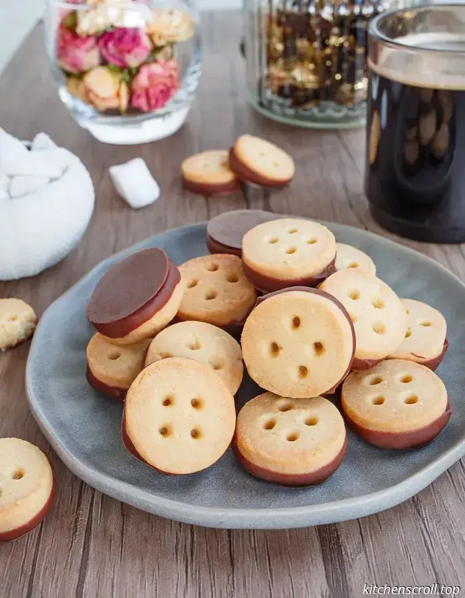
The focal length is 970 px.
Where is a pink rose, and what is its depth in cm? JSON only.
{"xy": [155, 85], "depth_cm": 61.9}
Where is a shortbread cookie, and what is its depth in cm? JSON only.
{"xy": [179, 416], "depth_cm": 37.3}
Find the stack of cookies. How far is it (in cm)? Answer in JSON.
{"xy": [281, 348], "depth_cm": 38.5}
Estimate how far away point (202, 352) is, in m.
0.404
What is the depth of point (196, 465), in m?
0.366
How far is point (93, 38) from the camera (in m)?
0.591
